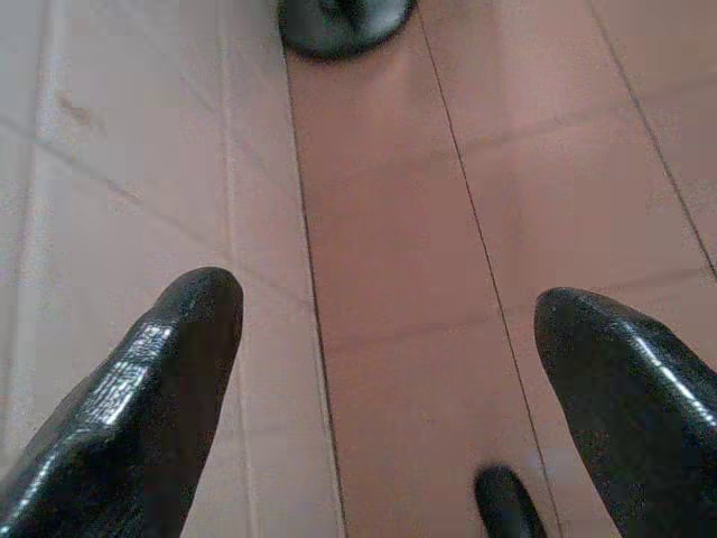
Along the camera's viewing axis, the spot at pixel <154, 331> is 7.0 cm out.
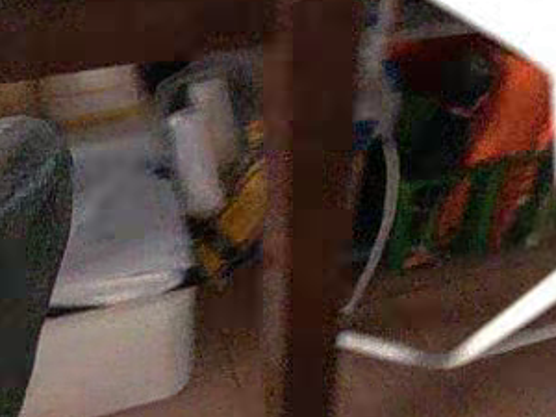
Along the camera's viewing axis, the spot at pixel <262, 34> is 54.7 cm out.
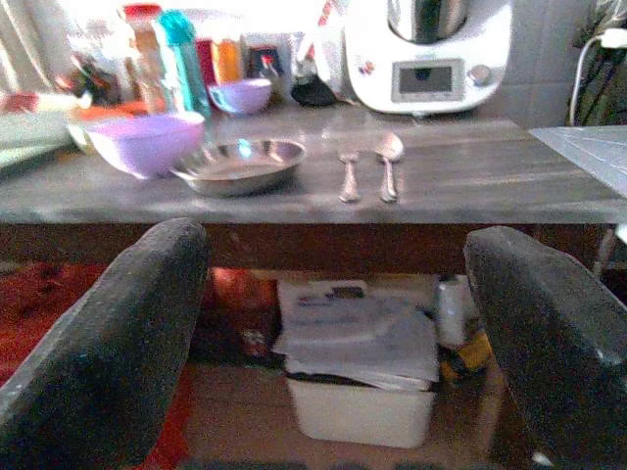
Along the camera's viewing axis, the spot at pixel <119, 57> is 97.4 cm out.
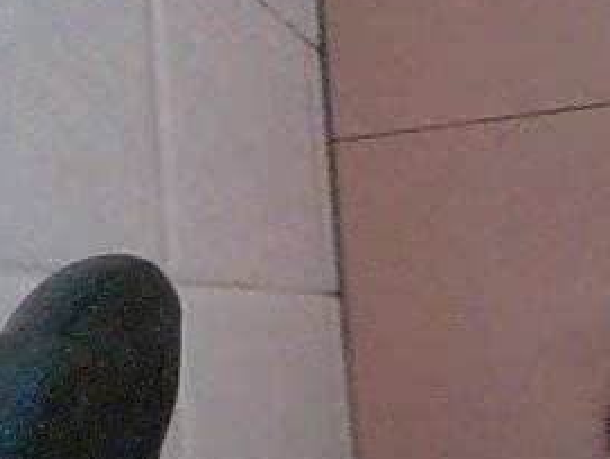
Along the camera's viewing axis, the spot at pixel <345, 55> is 75.2 cm out.
